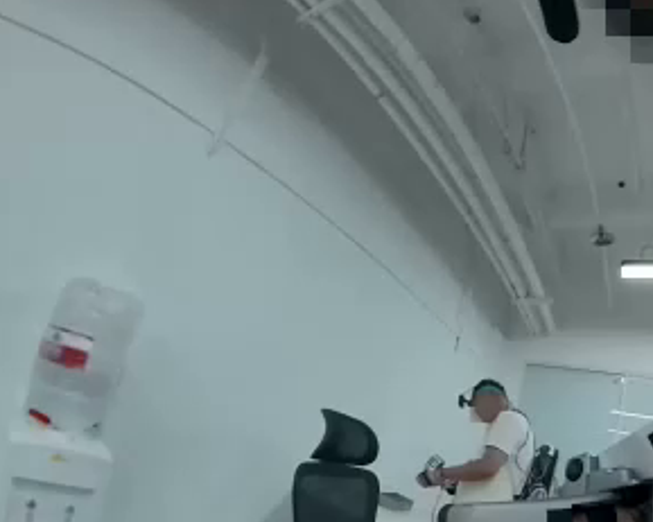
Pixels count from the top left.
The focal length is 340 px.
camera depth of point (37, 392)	0.68 metres.
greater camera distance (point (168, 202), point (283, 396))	Point (283, 396).
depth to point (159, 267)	1.19 metres.
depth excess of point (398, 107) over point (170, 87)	0.50 metres.
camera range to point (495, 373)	3.52 metres.
